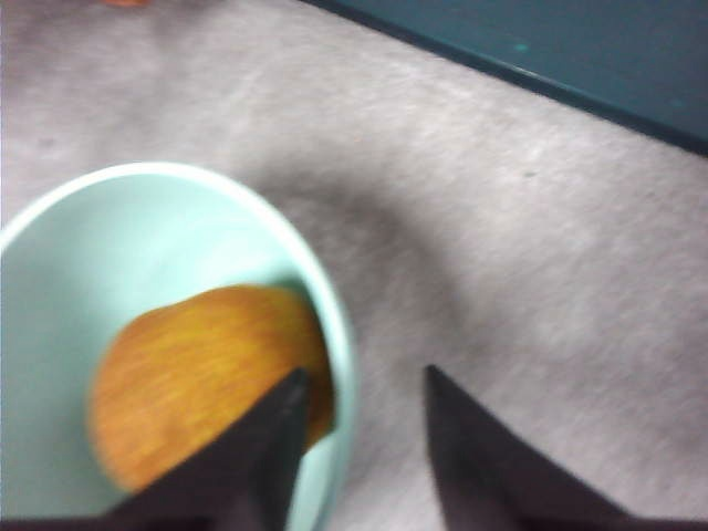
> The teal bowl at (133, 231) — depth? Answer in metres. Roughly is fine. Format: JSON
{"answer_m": 0.15}
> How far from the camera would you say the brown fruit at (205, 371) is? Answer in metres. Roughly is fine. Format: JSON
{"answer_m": 0.13}
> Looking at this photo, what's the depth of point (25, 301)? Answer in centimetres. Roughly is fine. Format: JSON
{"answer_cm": 14}
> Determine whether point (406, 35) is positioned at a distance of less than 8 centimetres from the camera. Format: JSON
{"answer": false}
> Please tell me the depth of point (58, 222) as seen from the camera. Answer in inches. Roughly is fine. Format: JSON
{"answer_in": 5}
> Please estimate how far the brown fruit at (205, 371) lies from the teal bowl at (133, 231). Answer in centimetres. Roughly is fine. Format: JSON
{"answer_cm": 5}
